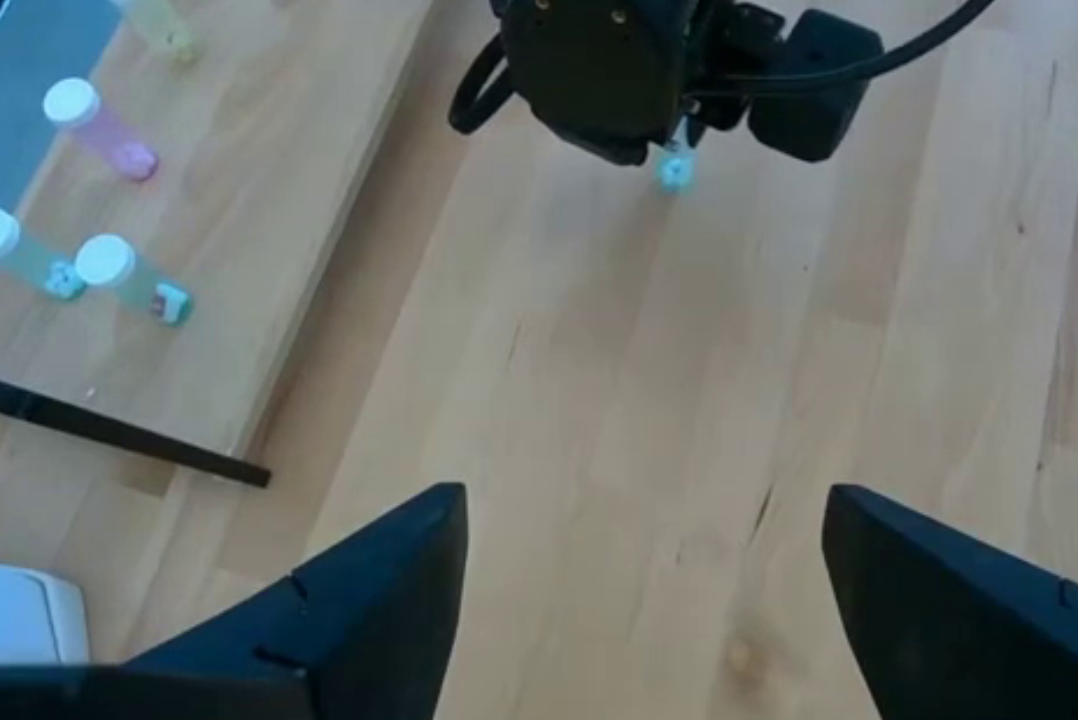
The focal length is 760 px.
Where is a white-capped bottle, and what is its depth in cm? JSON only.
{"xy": [115, 271], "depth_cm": 36.4}
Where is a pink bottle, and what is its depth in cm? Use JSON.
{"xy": [73, 108], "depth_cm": 39.4}
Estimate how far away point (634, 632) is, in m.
0.402
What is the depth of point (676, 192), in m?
0.474
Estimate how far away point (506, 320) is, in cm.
45.7
